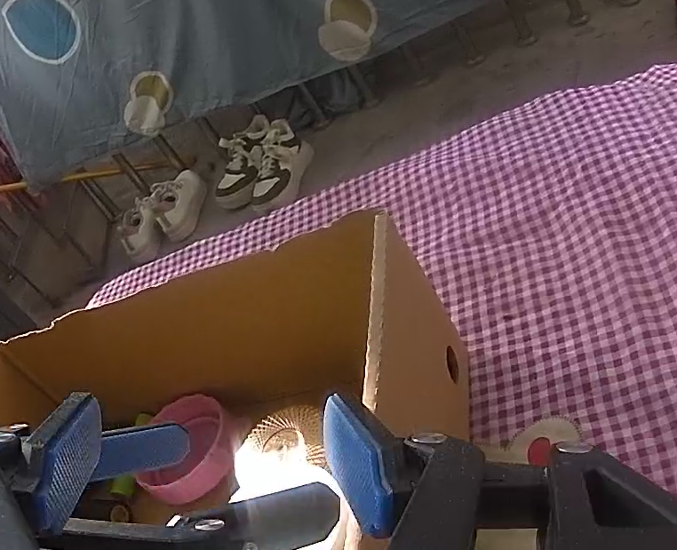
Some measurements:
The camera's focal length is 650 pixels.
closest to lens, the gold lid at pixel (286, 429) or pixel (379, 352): pixel (379, 352)
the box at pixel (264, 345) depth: 367 millimeters
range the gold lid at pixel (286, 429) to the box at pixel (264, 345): 61 millimeters
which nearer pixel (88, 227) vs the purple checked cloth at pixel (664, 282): the purple checked cloth at pixel (664, 282)
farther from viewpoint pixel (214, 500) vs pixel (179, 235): pixel (179, 235)
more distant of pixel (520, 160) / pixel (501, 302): pixel (520, 160)
